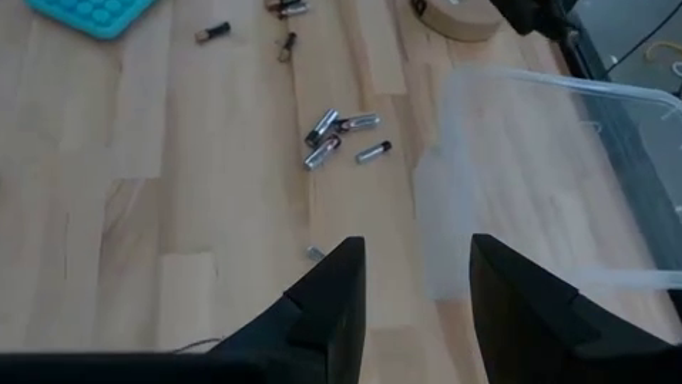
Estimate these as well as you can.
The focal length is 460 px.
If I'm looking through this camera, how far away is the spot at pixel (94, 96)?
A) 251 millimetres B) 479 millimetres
B

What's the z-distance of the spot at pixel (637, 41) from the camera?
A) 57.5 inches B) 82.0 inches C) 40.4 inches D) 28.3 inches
B

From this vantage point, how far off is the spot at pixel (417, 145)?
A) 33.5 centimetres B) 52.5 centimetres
B

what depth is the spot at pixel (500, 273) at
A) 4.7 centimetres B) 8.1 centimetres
B

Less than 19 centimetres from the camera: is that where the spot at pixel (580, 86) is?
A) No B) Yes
A

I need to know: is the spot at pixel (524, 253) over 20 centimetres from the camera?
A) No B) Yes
B

